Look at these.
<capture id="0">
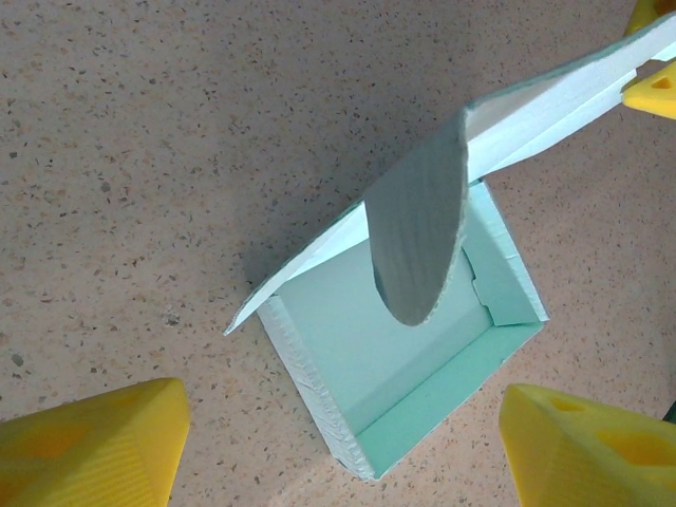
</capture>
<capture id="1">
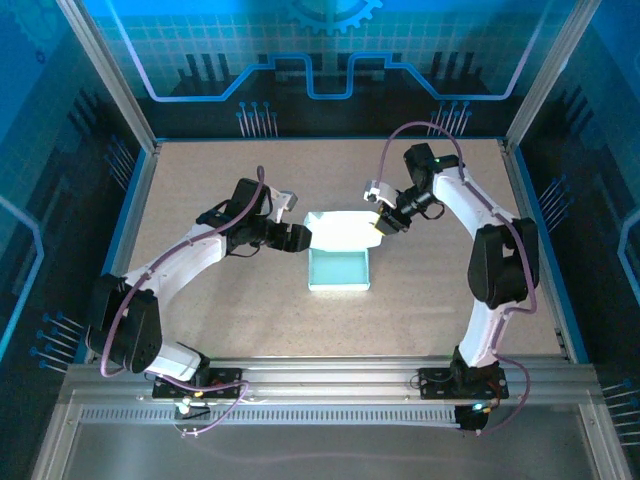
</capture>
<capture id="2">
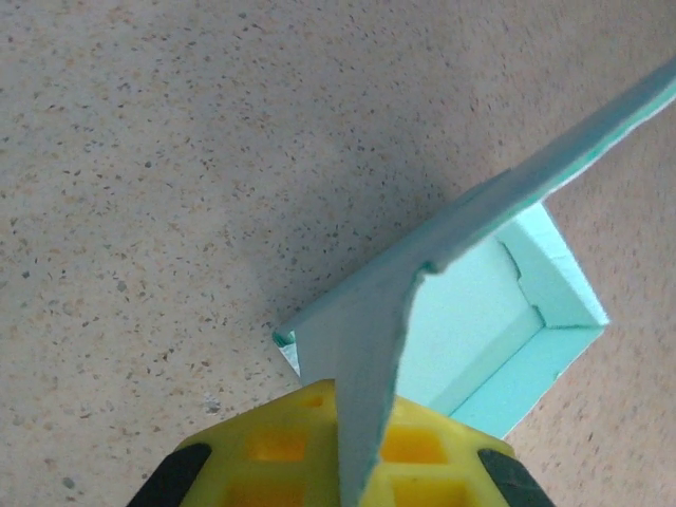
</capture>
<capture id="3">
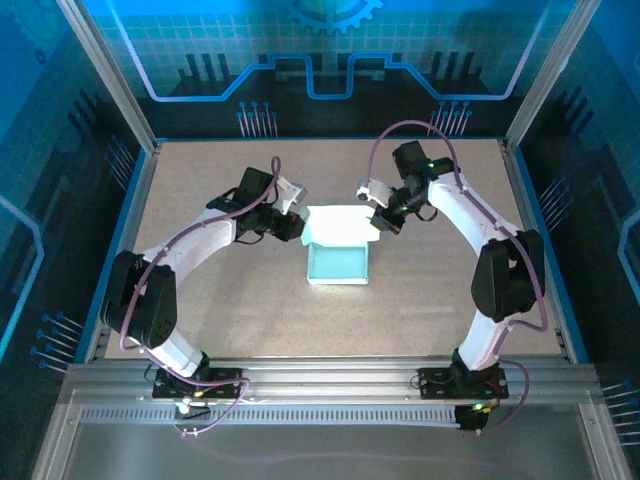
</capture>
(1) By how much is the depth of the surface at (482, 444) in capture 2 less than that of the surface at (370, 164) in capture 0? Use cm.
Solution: 20.4 centimeters
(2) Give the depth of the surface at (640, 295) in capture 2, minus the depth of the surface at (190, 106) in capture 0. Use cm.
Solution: 9.3 centimeters
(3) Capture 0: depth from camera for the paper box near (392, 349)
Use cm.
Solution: 25.3 centimeters
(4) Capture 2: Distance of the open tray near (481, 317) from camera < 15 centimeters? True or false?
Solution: false
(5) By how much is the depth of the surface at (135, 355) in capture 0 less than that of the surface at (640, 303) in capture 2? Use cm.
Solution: 11.8 centimeters
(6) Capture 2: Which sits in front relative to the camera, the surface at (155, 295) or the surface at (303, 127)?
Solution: the surface at (155, 295)
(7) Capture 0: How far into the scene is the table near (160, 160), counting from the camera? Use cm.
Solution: 21.2 centimeters
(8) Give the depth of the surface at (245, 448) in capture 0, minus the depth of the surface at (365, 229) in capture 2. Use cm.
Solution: -3.4 centimeters
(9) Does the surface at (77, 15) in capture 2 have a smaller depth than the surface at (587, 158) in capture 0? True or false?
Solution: true
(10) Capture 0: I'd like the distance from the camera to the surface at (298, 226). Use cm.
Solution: 24.0 centimeters
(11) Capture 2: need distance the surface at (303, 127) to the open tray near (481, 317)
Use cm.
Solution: 15.8 centimeters
